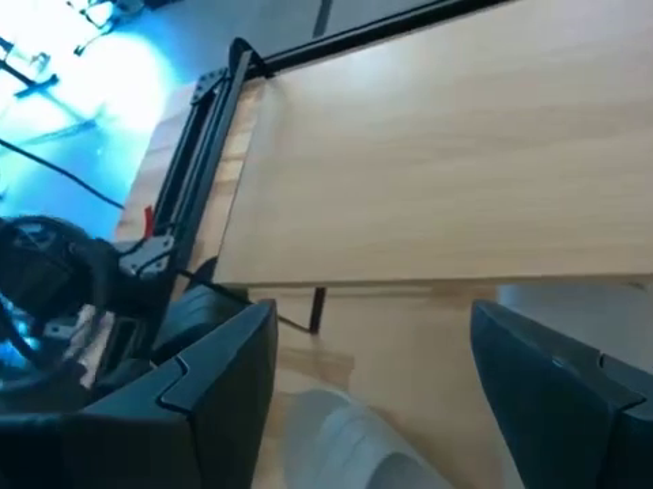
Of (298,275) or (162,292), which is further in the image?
(162,292)

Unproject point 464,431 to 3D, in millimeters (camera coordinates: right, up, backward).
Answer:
(108, -146, -343)

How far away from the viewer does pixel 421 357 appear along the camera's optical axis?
386 mm

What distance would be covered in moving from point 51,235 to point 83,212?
250.4 centimetres

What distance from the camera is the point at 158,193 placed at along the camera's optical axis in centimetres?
70.0

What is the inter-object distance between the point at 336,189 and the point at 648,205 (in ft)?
0.598

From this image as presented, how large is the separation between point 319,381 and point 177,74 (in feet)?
9.392

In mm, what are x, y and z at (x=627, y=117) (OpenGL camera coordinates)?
(157, 66, -223)

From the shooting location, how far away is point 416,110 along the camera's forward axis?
30.4cm

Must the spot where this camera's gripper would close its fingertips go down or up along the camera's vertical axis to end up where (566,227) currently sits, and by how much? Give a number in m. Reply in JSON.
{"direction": "up", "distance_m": 0.027}

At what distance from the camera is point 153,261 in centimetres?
57.6

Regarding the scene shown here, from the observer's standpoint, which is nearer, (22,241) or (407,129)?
(407,129)

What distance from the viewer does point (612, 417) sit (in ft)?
0.199

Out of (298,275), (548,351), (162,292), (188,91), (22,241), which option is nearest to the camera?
(548,351)

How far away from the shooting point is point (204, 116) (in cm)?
71.7

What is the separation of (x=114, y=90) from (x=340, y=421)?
350.3 cm

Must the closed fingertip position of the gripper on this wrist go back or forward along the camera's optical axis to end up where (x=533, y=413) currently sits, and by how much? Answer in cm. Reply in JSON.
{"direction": "back", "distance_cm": 2.9}

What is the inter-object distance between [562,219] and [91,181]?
10.046 ft

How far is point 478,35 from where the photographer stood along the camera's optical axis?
0.302 m

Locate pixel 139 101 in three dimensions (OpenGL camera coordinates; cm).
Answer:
(-122.9, 94.6, -296.1)

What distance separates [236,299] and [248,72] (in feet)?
1.303

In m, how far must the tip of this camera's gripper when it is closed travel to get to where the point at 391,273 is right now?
0.152

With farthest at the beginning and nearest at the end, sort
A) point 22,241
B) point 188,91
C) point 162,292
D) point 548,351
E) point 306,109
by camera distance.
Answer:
point 188,91
point 162,292
point 22,241
point 306,109
point 548,351

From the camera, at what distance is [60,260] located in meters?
0.471

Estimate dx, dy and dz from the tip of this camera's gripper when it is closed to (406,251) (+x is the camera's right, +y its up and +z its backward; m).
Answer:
(0.032, 0.014, -0.151)

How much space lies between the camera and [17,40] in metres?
4.025

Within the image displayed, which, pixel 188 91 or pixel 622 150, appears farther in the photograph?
pixel 188 91
